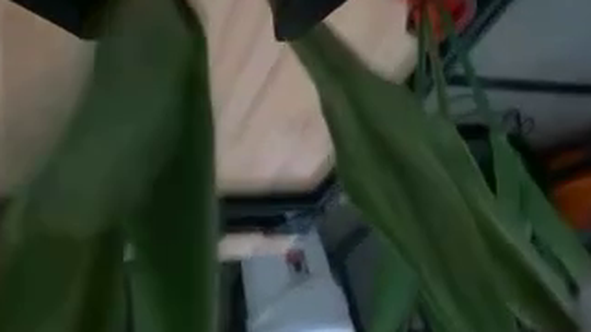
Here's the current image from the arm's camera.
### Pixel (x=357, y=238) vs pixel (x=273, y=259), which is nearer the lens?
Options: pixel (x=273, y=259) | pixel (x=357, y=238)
pixel (x=273, y=259)

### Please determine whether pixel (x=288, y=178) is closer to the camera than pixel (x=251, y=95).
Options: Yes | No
No

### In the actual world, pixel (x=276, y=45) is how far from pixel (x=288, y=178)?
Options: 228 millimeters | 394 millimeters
228 millimeters

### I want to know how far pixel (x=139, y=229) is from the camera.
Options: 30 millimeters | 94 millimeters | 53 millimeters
94 millimeters

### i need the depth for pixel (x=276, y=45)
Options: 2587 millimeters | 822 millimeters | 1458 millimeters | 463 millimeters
463 millimeters

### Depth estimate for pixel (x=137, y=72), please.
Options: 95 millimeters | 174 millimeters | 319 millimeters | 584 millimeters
95 millimeters

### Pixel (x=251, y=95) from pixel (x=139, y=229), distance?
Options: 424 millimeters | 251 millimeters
424 millimeters

